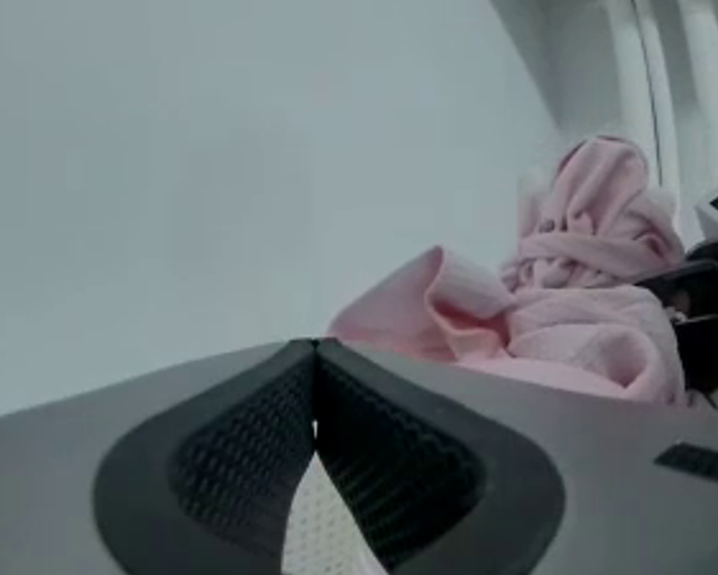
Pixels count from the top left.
camera depth of the spot at pixel x=315, y=244: 22.6 inches
the spot at pixel x=19, y=90 or the spot at pixel x=203, y=90 nearer camera: the spot at pixel x=19, y=90
the spot at pixel x=251, y=313 to the spot at pixel x=315, y=244 straight line: 5.4 inches
the spot at pixel x=19, y=90 → the spot at pixel x=374, y=67 length: 21.3 inches
more distant of the spot at pixel x=251, y=313 / the spot at pixel x=141, y=203: the spot at pixel x=251, y=313
